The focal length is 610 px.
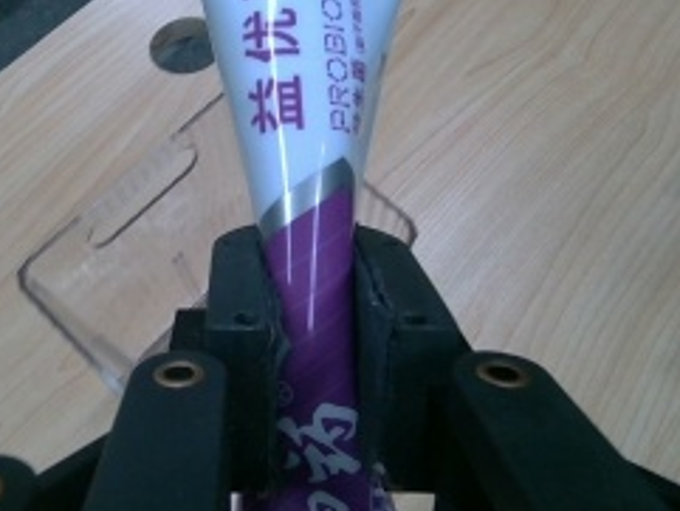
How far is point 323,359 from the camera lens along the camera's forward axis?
0.09 meters

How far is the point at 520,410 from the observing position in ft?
0.23

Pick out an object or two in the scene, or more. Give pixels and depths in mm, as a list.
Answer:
- soft toothpaste tube (303, 117): 89 mm

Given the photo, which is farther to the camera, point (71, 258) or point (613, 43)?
point (613, 43)

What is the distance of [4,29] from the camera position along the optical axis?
1197 millimetres

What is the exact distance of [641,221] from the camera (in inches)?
13.46

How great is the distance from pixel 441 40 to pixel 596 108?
9.8 centimetres

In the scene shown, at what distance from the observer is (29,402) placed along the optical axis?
0.933ft

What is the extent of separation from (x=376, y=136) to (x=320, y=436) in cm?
28.7

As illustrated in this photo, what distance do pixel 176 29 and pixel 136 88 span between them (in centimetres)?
5.9

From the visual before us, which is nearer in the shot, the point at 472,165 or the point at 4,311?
the point at 4,311

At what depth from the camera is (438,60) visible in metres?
0.39

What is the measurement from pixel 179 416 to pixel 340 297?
0.04 meters

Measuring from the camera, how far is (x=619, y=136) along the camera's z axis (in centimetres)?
36.4

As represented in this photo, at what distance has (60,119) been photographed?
0.36 meters

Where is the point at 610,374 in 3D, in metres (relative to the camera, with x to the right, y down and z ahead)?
(0.122, 0.054, 0.305)

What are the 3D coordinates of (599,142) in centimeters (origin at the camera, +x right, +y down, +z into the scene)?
(14.1, -6.3, 36.3)

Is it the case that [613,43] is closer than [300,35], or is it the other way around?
[300,35]
